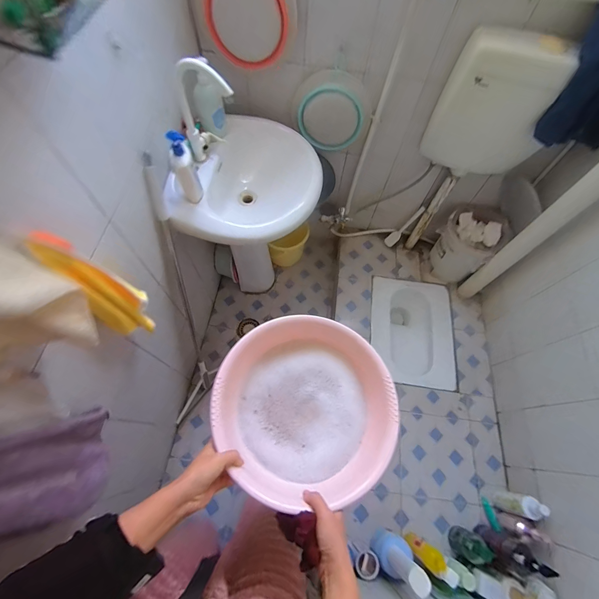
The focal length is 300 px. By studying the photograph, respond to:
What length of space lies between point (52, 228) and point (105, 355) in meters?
0.330

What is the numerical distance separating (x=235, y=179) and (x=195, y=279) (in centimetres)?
45.0

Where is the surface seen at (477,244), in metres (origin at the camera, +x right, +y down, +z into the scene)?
(0.751, -0.234, 1.258)

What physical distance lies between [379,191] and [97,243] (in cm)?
108.2

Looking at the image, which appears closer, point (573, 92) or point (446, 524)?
point (573, 92)

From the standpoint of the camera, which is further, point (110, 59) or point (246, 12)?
point (246, 12)

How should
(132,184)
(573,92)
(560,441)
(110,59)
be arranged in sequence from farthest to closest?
(560,441)
(573,92)
(132,184)
(110,59)

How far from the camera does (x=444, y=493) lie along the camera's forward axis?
106.2 centimetres

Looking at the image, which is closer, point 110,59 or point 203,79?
point 110,59

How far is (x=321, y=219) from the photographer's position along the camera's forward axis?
1.340m

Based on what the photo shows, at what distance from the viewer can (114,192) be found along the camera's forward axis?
65.0 centimetres

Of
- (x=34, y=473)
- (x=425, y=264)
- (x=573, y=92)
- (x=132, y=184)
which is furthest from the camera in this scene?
(x=425, y=264)

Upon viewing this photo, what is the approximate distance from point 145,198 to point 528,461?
4.715ft

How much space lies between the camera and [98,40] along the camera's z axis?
527 millimetres

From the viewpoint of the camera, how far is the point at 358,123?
1.069m

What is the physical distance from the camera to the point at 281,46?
0.897 m

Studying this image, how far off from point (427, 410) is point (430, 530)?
38.9 centimetres

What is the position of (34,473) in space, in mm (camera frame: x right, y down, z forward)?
(-400, 262, 449)

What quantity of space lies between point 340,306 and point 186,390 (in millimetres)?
755

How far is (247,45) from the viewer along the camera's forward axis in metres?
0.877

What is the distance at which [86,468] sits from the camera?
1.793ft

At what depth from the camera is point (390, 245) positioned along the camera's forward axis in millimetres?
1485

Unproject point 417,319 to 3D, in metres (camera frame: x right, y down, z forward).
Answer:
(0.563, 0.094, 1.414)
